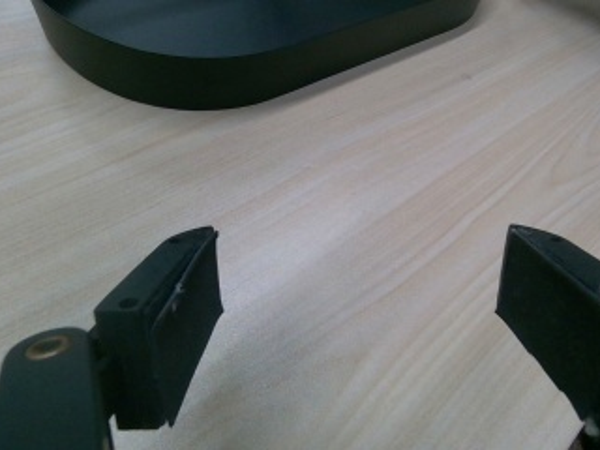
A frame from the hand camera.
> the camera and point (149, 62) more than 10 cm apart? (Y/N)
Y
